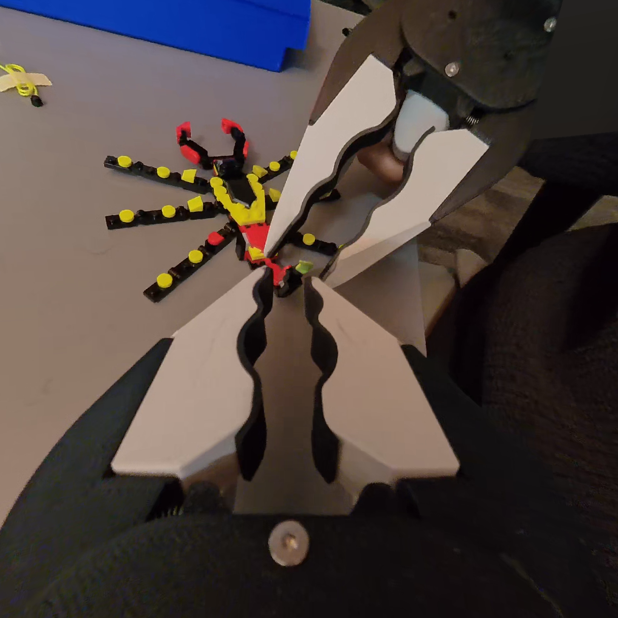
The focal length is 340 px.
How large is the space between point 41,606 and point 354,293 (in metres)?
0.20

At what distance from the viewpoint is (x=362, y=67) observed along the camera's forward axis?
157mm

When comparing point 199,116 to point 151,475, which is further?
point 199,116

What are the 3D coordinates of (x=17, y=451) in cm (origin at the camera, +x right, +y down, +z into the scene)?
(-12.0, 5.8, 13.5)

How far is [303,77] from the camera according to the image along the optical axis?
1.158 feet

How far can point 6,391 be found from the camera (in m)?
0.14

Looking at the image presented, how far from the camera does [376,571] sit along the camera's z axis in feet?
0.16

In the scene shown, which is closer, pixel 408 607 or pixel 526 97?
pixel 408 607

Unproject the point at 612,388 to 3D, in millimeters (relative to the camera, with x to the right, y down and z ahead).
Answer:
(142, 37, 167)

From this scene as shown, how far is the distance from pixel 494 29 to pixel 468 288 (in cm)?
17.5

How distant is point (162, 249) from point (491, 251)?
1.49 metres

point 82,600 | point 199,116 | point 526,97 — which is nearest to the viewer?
point 82,600

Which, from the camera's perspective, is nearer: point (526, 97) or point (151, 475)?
point (151, 475)

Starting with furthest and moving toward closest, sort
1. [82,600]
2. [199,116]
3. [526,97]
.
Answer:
[199,116] > [526,97] > [82,600]

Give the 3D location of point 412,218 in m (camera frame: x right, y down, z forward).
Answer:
(0.047, -0.042, 0.159)

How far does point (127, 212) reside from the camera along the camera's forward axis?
200 mm

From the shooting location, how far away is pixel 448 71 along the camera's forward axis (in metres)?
0.15

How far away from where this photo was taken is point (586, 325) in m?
0.19

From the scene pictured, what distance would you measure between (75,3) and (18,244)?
10.04 inches

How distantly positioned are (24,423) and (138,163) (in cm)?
16.6

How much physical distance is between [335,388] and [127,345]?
13.1cm

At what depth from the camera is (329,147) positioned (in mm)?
160

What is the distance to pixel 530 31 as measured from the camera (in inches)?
5.84
